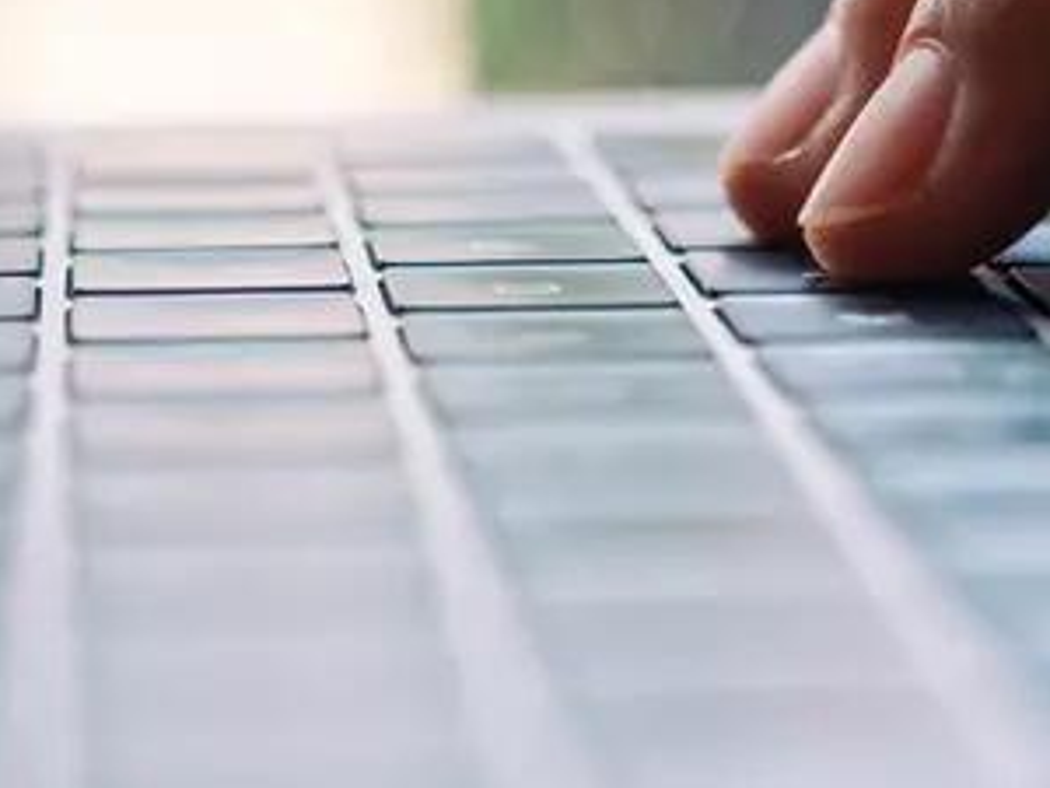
Looking at this photo, what's the depth of the surface at (579,646)? Measure in mm.
Answer:
222
how much farther is the surface at (663,425) compared to the keyboard key located at (715,649)
Measure in mm.
Answer:
35
Looking at this photo, what's the depth of the surface at (488,457)? Measure in mm.
Answer:
251
What distance separates the surface at (579,646) from the keyboard key located at (715,649)? Measure in mm.
Answer:
6
